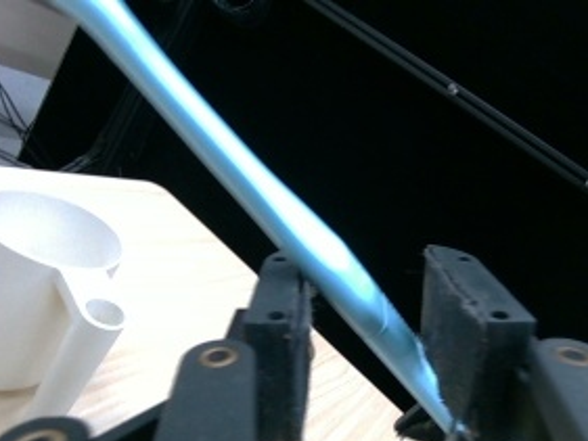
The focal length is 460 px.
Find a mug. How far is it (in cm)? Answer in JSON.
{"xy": [28, 318], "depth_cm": 23.2}
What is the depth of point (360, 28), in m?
1.045
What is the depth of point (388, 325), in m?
0.104
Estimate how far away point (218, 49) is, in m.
1.185
